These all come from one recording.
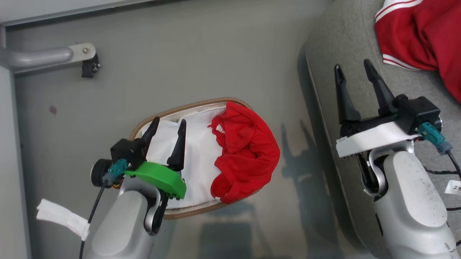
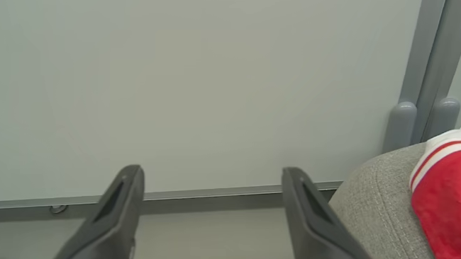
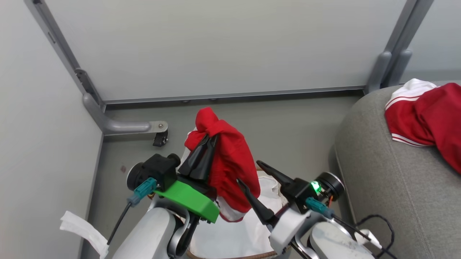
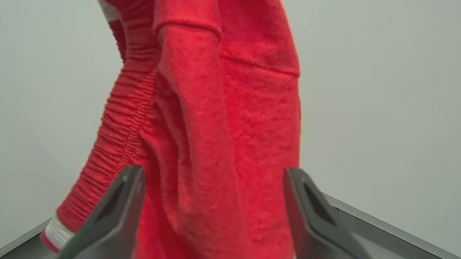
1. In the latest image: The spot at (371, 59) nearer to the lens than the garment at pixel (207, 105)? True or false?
False
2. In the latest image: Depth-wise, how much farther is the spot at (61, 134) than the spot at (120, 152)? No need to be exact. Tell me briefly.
17 inches farther.
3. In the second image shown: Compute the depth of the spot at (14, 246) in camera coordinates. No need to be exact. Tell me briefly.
26 inches or so.
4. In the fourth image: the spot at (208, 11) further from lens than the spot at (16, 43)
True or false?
False
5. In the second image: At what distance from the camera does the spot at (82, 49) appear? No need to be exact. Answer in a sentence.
It's roughly 20 inches from the lens.
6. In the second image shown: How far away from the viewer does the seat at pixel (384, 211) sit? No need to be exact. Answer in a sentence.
The camera is 10 inches from the seat at pixel (384, 211).
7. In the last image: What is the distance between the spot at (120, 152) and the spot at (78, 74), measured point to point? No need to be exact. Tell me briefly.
Roughly 19 inches.
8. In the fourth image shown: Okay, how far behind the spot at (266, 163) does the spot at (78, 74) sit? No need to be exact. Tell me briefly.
16 inches.
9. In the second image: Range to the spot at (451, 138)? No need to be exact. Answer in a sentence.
It's about 10 inches away.
